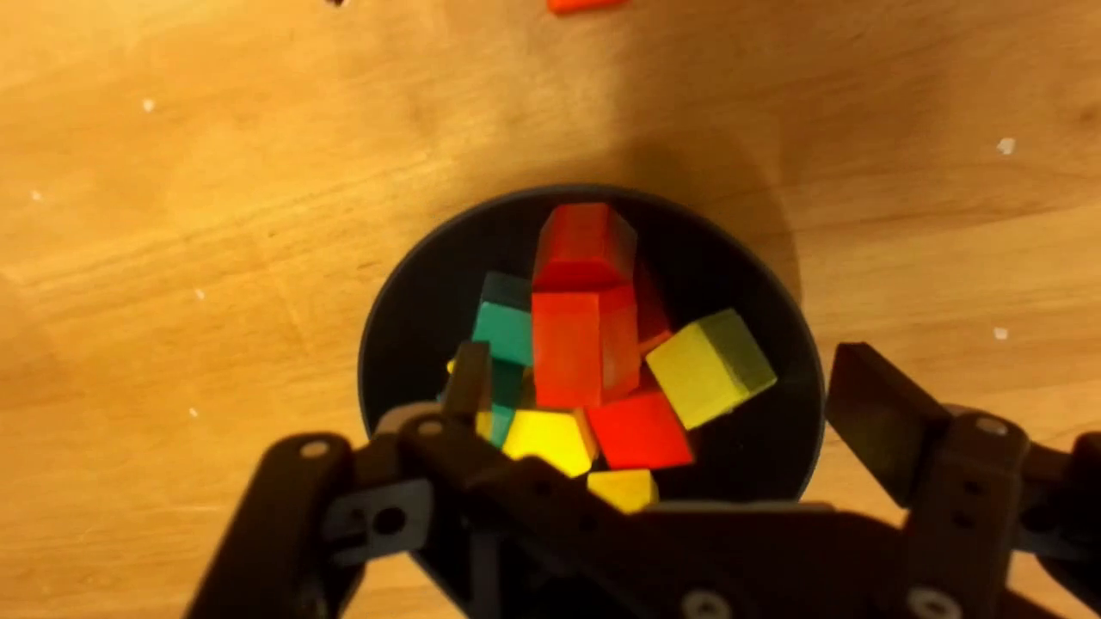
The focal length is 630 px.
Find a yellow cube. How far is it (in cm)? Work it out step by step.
Position in the image: (709, 364)
Opposite edges: (665, 394), (754, 340)
Size in the image = √((754 − 665)² + (394 − 340)²) = 104 px
Actual size ≈ 4.0 cm
Depth = focal length × actual size ÷ size in the image = 630 × 4.0 ÷ 104 = 24.2 cm
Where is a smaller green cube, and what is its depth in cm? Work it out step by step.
Position in the image: (502, 323)
Opposite edges: (499, 360), (518, 277)
Size in the image = √((518 − 499)² + (360 − 277)²) = 85 px
Actual size ≈ 3.6 cm
Depth = focal length × actual size ÷ size in the image = 630 × 3.6 ÷ 85 = 26.7 cm
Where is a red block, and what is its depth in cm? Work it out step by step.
Position in the image: (582, 321)
Opposite edges: (581, 292), (590, 406)
Size in the image = √((590 − 581)² + (406 − 292)²) = 114 px
Actual size ≈ 3.9 cm
Depth = focal length × actual size ÷ size in the image = 630 × 3.9 ÷ 114 = 21.6 cm
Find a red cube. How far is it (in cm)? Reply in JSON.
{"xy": [636, 426], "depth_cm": 26.0}
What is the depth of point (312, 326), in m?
0.31
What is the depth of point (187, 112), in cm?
27.8
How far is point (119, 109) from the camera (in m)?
0.28
